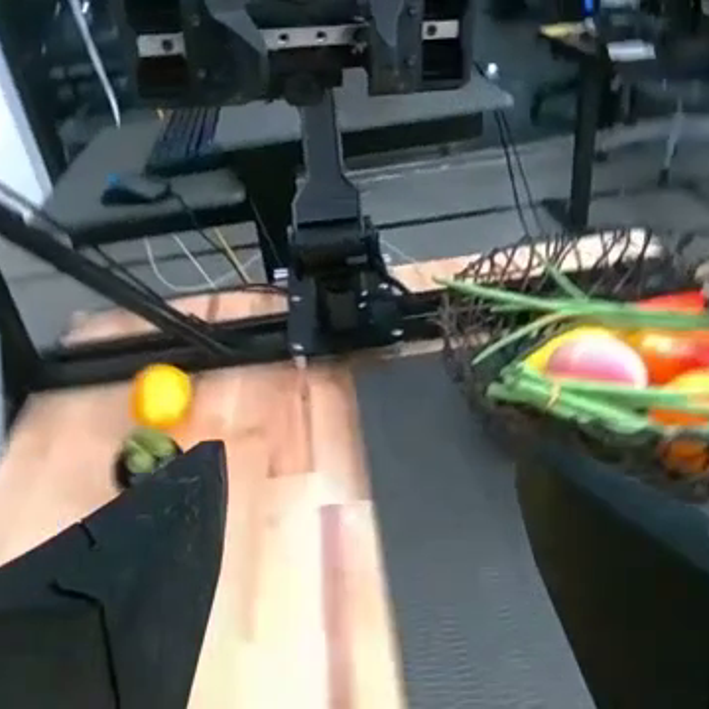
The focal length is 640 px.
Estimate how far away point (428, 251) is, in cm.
274.0
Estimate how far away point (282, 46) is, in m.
0.33
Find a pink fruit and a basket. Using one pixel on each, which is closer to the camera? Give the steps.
Pink fruit: pixel (595, 357), depth ≈ 50.0 cm
Basket: pixel (627, 264), depth ≈ 68.9 cm
Comparison: 50.0 < 68.9
Answer: pink fruit
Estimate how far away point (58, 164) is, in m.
3.64
